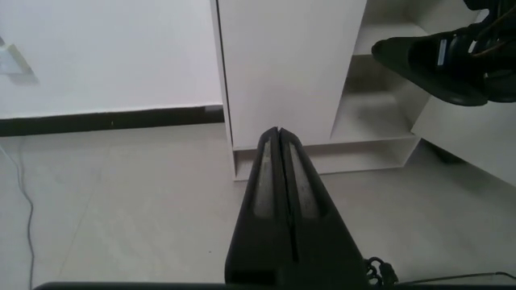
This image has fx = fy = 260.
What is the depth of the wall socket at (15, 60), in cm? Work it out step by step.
True size ≈ 5.9 cm
Opposite edges: (15, 47), (15, 73)
Apparent size = 73 − 47 = 26 px
Distance = focal length × true size ÷ apparent size = 260 × 5.9 ÷ 26 = 59.0 cm
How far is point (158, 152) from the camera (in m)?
0.700
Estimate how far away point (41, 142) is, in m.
0.713
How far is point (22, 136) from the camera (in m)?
0.722
